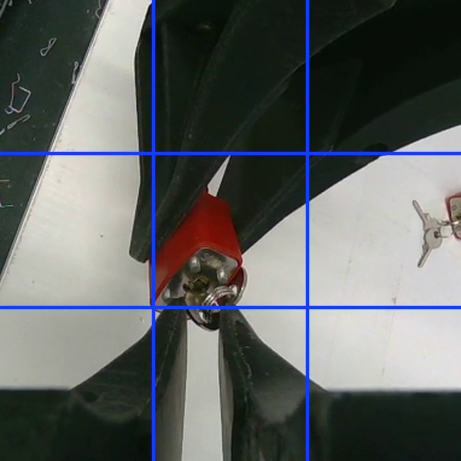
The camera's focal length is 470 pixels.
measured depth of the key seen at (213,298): 14 cm.
